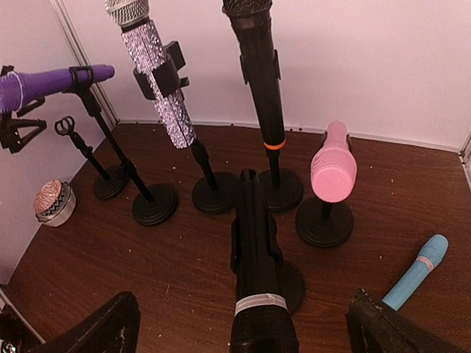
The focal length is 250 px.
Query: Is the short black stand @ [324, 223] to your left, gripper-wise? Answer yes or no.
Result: No
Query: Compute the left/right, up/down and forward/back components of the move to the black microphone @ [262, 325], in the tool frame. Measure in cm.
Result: 1.2 cm to the right, 4.9 cm down and 2.2 cm forward
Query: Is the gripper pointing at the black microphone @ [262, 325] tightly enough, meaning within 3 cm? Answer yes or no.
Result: No
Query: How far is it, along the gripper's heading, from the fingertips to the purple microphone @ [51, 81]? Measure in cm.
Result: 20.9 cm
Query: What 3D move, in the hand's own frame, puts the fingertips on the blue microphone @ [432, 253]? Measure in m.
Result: 0.325 m to the right, 0.164 m down and 0.180 m forward
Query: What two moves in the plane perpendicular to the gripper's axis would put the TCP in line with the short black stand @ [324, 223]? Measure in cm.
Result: 15.2 cm to the right and 16.6 cm down
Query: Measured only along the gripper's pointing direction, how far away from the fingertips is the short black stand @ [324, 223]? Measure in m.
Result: 0.295 m
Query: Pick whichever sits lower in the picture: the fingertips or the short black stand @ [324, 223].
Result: The fingertips
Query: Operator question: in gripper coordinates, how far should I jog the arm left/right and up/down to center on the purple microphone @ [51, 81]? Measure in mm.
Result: 245 mm to the left and 100 mm up
